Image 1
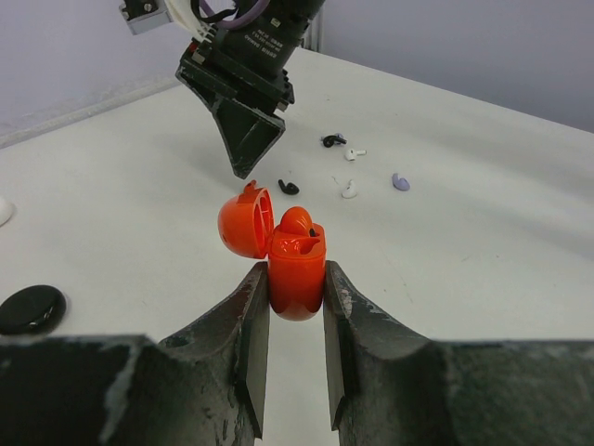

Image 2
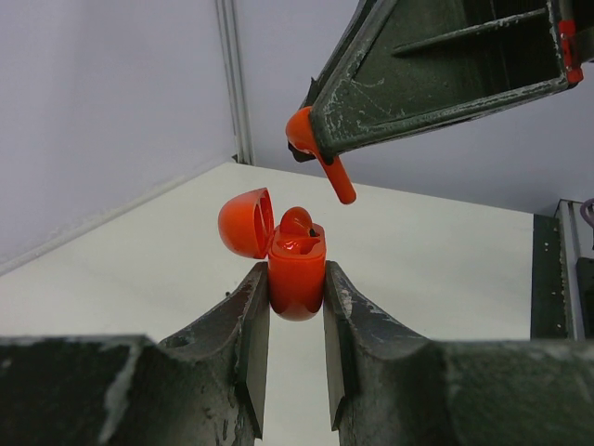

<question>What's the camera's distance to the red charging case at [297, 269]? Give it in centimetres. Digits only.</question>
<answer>11.7</answer>
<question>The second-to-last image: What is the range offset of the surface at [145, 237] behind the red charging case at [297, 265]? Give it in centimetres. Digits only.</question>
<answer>25.6</answer>
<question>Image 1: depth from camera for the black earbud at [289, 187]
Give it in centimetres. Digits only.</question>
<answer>42.9</answer>
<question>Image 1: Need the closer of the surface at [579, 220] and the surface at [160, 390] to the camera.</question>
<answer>surface at [160, 390]</answer>
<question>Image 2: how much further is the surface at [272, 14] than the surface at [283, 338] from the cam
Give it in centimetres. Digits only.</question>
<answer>36.8</answer>
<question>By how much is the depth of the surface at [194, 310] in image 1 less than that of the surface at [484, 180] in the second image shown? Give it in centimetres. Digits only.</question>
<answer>42.0</answer>
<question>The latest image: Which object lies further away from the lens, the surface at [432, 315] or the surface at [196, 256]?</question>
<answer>surface at [196, 256]</answer>
